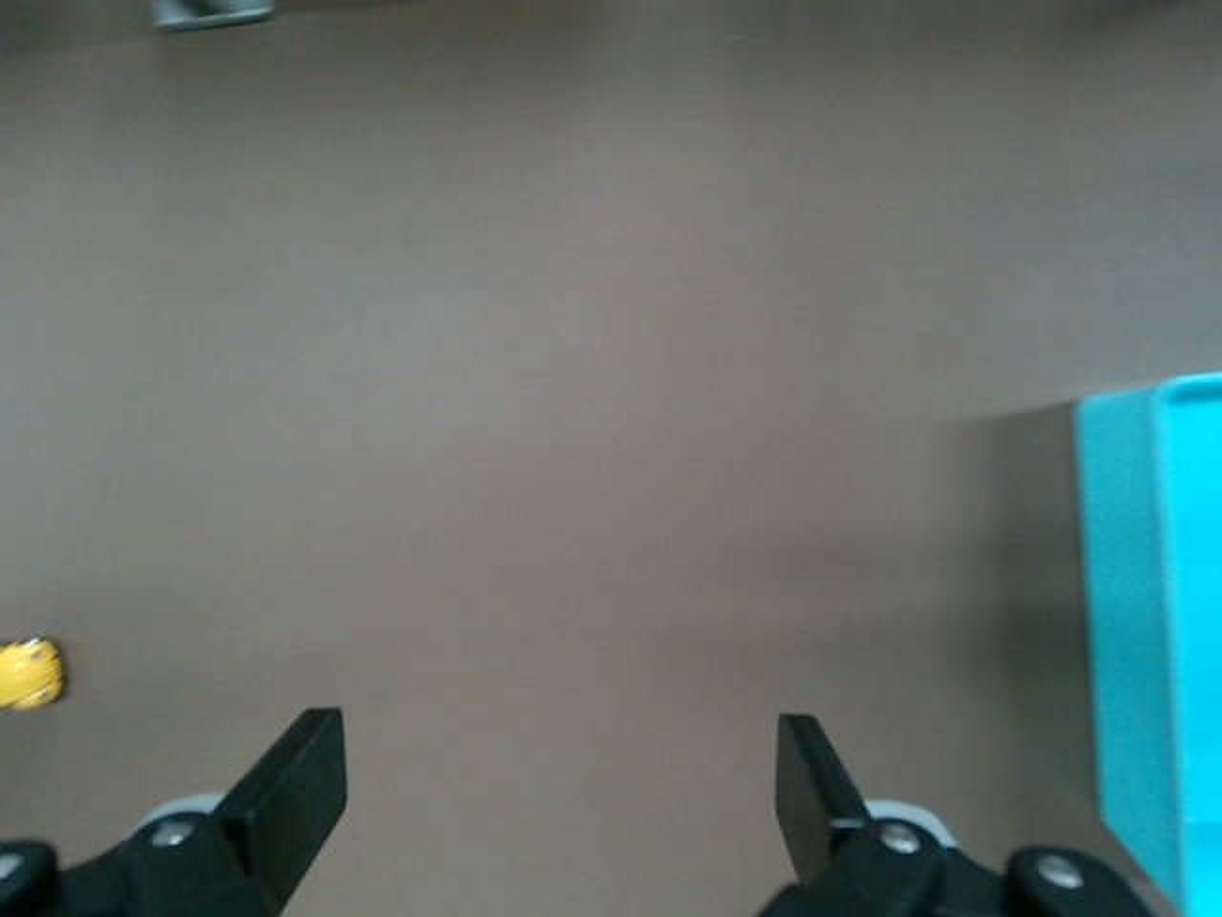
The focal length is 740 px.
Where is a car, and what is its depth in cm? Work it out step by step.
Location: (29, 673)
Edge pixels: (33, 639), (33, 707)
Apparent span = 707 - 639 = 68 px
Actual span ≈ 5.1 cm
Depth = focal length · actual span / apparent span = 740 · 5.1 / 68 = 55.5 cm
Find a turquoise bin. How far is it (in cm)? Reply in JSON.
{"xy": [1156, 631], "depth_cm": 42.4}
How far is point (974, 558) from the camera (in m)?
0.508
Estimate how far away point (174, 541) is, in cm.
55.1
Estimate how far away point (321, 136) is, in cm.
52.2
